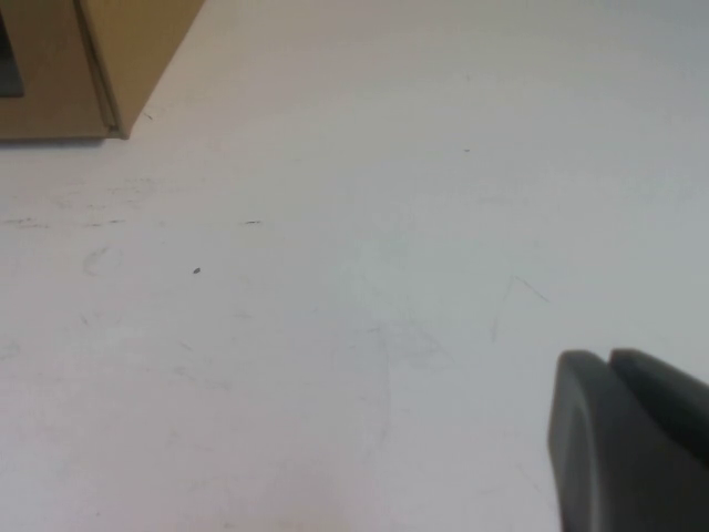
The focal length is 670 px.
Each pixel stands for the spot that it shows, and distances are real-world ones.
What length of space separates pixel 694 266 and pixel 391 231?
155 mm

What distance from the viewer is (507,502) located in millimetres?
248

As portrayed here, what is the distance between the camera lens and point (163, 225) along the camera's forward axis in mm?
384

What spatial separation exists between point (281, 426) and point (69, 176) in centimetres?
24.4

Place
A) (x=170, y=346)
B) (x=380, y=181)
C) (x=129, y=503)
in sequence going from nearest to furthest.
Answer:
(x=129, y=503)
(x=170, y=346)
(x=380, y=181)

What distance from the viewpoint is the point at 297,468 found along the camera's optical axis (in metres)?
0.261

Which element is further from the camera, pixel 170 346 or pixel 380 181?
pixel 380 181

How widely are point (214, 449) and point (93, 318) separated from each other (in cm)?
10.4

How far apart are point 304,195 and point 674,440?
1.105 ft

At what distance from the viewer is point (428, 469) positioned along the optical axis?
0.259m

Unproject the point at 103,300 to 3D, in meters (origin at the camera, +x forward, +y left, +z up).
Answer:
(0.337, 0.121, -0.014)

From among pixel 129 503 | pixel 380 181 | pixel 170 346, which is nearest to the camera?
pixel 129 503

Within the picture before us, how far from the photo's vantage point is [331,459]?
264 millimetres

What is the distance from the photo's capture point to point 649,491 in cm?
6.1

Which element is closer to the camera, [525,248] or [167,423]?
[167,423]

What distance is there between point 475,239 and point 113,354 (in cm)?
19.4

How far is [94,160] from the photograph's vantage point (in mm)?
439

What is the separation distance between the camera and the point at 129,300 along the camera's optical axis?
0.337m

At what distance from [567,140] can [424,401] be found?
0.238 meters

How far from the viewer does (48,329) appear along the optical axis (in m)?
0.323

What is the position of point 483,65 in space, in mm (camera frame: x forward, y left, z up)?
(529, -108, 163)

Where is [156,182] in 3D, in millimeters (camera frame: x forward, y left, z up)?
(417, 117, 57)
